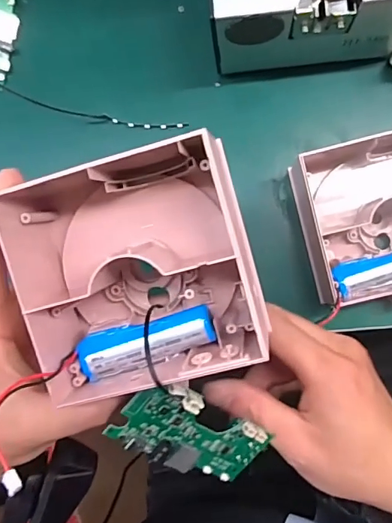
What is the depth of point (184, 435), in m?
0.226
